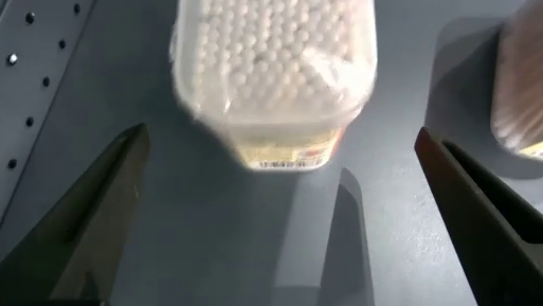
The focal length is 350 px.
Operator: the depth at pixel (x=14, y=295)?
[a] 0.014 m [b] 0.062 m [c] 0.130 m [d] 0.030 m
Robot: [b] 0.062 m
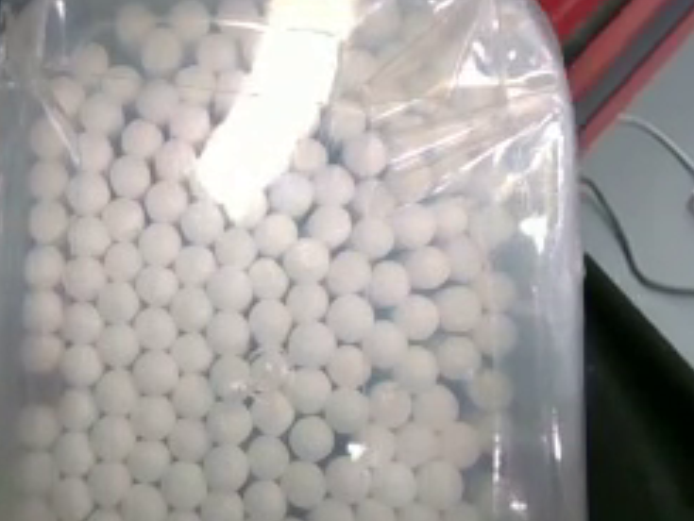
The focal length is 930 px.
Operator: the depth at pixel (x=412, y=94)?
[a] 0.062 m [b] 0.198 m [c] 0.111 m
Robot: [c] 0.111 m
